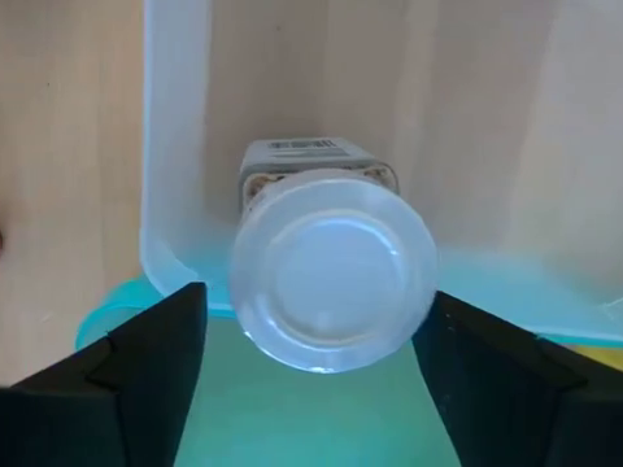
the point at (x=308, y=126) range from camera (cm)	18.7
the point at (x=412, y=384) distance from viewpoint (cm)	23.2
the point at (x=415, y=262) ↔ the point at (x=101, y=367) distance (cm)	6.2
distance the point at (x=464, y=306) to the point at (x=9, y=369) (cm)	22.7
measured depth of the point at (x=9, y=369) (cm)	20.5
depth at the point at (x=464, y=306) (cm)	9.3
